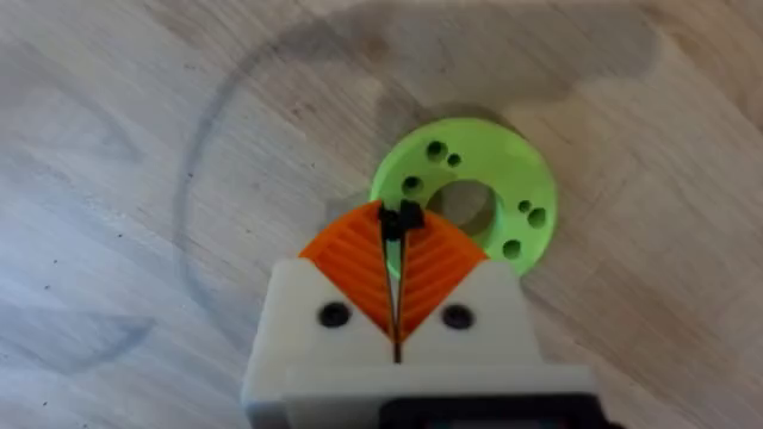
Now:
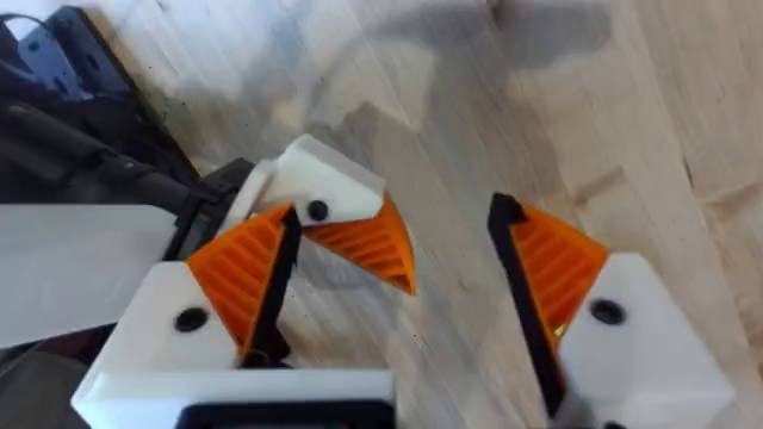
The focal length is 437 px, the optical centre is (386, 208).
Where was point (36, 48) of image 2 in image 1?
out of view
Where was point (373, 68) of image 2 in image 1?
out of view
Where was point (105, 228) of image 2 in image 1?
out of view
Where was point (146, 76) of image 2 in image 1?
out of view
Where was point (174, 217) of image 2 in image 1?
out of view
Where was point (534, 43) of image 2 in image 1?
out of view
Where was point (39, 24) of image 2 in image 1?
out of view
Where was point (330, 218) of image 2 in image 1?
moved
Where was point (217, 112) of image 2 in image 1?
out of view
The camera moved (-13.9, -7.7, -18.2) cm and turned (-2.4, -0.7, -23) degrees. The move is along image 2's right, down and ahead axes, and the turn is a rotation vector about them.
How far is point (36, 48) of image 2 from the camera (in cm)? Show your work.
In image 1: out of view, so can't triangulate
Depth ≈ 37.8 cm
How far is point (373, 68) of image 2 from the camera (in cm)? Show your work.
In image 1: out of view, so can't triangulate
Depth ≈ 36.0 cm
